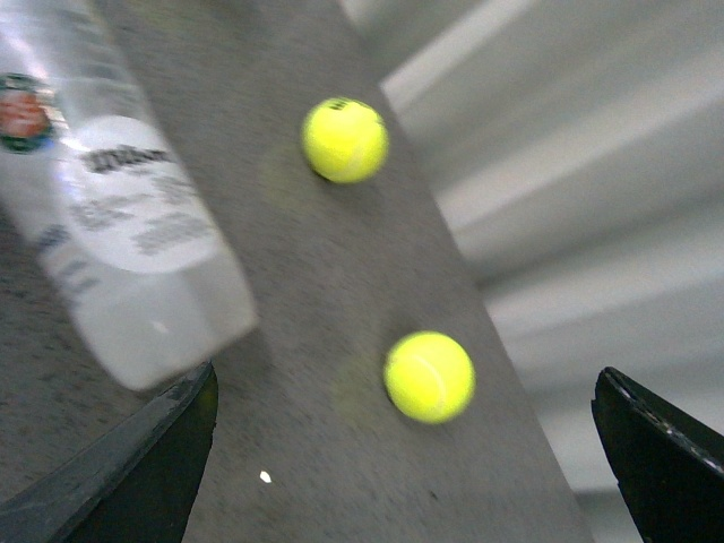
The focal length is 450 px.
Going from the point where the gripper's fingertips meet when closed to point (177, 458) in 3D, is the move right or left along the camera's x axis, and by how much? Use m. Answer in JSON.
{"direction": "left", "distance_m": 0.042}

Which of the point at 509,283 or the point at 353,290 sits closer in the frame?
the point at 353,290

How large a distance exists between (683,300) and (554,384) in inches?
6.85

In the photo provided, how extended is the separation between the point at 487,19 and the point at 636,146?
0.645 feet

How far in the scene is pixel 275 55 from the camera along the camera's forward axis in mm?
416

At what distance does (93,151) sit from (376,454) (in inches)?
10.42

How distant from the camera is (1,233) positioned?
0.211m

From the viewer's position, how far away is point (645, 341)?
18.11 inches

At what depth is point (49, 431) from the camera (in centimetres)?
19.7

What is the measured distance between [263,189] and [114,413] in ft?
0.623

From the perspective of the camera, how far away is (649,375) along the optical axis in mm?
479

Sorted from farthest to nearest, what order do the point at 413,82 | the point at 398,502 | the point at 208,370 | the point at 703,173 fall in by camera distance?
the point at 413,82 → the point at 703,173 → the point at 398,502 → the point at 208,370

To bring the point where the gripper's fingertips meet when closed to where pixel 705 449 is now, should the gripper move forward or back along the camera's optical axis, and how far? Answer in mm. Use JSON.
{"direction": "back", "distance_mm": 27}

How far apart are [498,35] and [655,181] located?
20.9 centimetres

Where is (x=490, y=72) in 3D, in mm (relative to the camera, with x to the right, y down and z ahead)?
(138, -220, 482)

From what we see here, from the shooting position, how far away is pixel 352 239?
1.321 ft

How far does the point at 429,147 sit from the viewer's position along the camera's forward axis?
567 mm

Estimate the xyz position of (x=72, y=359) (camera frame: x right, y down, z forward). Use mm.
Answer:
(-138, 39, 213)

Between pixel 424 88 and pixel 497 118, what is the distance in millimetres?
91

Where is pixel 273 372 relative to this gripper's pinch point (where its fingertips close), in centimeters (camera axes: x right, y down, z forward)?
(-6.6, 4.0, 19.2)

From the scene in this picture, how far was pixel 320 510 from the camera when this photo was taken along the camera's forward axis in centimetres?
28.0

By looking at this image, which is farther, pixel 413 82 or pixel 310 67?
pixel 413 82

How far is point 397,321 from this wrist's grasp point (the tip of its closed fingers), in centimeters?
30.6

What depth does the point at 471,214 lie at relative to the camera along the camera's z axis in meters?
0.527

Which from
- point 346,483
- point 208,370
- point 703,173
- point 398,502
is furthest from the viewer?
point 703,173

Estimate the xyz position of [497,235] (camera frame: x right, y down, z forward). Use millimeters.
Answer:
(156, -48, 521)

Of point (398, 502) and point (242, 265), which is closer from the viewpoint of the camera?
point (242, 265)
